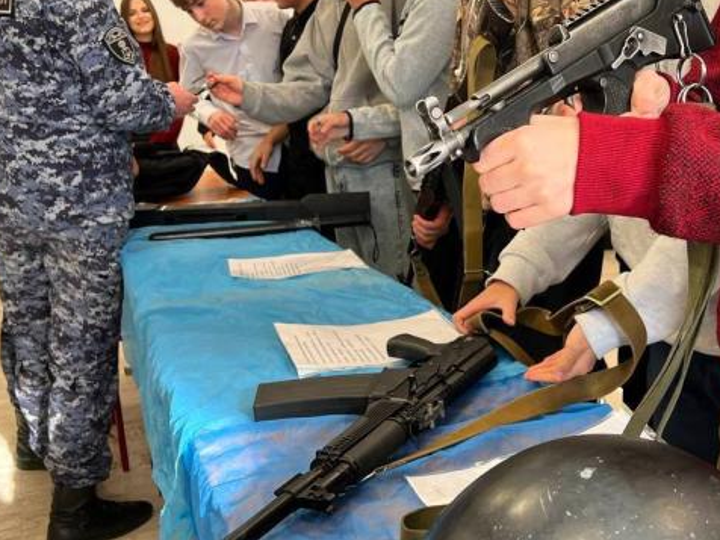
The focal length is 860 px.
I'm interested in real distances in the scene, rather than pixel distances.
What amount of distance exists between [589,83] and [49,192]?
186 centimetres

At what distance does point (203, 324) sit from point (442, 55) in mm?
973

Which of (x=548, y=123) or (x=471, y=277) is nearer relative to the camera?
(x=548, y=123)

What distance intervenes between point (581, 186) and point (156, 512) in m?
2.43

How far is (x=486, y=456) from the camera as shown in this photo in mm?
1079

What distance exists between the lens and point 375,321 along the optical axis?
1656 millimetres

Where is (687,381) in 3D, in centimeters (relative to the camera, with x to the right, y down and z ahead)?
(52, 18, 133)

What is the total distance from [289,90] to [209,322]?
161 centimetres

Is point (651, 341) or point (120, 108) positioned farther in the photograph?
point (120, 108)

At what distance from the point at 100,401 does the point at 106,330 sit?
0.72 feet

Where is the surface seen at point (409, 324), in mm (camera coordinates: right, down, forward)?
(91, 99, 1578)

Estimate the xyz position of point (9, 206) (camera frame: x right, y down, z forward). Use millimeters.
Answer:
(-942, -176, 2425)

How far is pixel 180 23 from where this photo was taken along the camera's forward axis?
6.91m

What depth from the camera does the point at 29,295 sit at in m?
2.63

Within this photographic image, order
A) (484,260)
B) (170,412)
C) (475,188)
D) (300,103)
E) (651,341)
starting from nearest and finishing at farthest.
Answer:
(651,341), (170,412), (475,188), (484,260), (300,103)

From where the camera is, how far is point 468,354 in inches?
49.8

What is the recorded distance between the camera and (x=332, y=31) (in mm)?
2992

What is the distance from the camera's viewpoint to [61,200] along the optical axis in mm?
2413

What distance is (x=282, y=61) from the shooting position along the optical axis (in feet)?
11.7

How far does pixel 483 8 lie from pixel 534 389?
782 mm

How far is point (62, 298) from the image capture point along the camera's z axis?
2560mm

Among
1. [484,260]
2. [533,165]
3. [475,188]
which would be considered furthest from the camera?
[484,260]

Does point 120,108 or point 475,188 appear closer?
point 475,188
